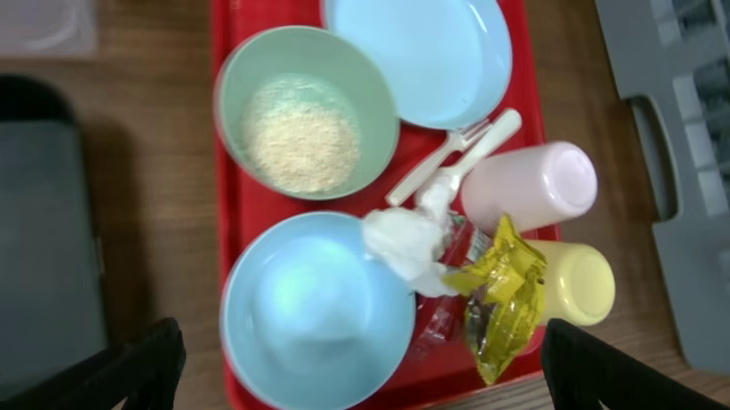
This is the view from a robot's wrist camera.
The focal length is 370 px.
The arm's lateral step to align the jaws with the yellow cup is 14.8cm to the right.
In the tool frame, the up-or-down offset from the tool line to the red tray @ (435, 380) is 18.3cm down.
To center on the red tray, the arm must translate right.
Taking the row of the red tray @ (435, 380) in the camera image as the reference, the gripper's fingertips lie above it.
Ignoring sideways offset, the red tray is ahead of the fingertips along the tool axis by 13.2cm.
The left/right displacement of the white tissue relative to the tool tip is 2.5cm to the right.
